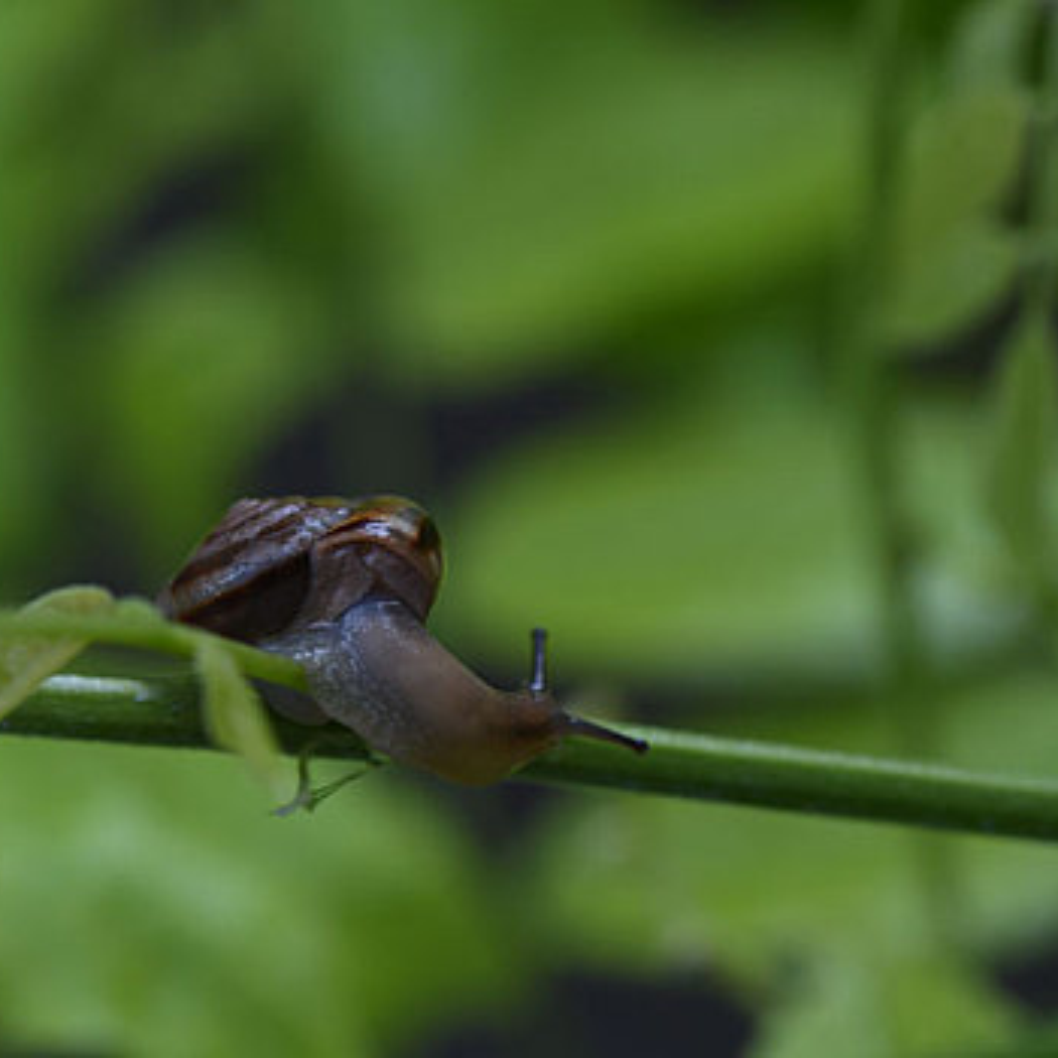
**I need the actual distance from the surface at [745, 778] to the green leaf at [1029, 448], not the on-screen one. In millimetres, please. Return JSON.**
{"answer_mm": 41}

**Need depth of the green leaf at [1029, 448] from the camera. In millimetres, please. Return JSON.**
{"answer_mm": 190}

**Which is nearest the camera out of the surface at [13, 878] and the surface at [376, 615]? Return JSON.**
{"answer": "surface at [376, 615]"}

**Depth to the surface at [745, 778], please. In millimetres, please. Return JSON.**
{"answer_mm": 162}

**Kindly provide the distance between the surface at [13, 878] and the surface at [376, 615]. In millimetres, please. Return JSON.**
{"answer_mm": 84}

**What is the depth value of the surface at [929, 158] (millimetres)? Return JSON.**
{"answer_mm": 193}

